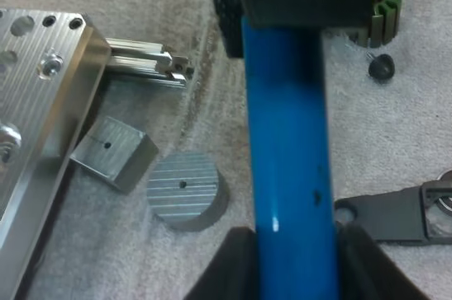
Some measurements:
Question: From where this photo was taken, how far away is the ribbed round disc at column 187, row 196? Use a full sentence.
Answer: The range from the camera to the ribbed round disc at column 187, row 196 is 12.8 inches.

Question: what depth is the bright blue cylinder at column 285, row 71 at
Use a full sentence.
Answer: The z-distance from the camera to the bright blue cylinder at column 285, row 71 is 3.5 inches.

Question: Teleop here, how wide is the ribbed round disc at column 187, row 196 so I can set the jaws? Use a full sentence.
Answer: Measured across, the ribbed round disc at column 187, row 196 comes to 1.9 inches.

